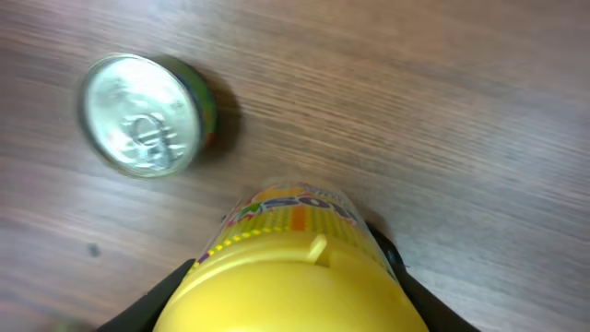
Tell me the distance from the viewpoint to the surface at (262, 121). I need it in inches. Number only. 8.0
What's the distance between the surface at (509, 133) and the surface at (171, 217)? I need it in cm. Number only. 24.9
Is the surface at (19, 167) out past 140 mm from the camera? yes
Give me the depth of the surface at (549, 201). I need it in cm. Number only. 20.5
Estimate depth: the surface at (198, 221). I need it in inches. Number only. 9.4
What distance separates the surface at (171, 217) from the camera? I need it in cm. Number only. 23.9
